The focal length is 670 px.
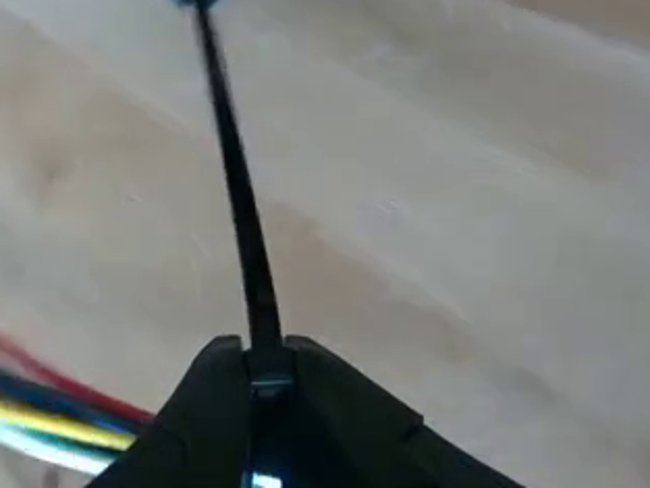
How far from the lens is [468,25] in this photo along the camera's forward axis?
0.199 meters

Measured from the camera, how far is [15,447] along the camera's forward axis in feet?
0.476

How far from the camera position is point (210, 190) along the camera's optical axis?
7.03 inches

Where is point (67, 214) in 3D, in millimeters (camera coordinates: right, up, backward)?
(-72, 8, -180)

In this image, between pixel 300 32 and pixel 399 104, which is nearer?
pixel 399 104

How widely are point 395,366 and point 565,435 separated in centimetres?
3.4

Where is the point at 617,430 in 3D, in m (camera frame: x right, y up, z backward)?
(0.053, -0.035, -0.137)

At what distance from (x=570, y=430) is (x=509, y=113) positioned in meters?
0.081

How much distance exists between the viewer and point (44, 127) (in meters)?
0.200

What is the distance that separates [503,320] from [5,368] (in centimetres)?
11.7

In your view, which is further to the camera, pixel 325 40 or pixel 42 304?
pixel 325 40

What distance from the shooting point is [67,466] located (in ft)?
0.463

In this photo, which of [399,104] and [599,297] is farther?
[399,104]

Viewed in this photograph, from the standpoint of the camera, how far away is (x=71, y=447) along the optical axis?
0.143 metres

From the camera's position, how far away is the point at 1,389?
0.153m

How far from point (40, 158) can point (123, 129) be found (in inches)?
1.07

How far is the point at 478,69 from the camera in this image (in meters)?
0.190
